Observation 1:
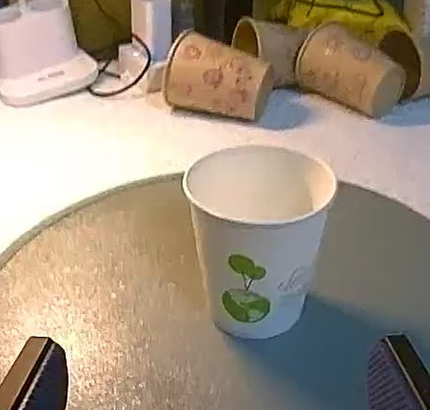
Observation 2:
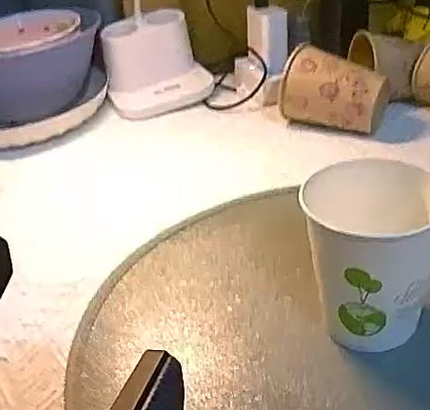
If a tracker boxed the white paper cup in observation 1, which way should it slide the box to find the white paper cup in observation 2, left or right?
Right
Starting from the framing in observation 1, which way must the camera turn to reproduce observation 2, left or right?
Left
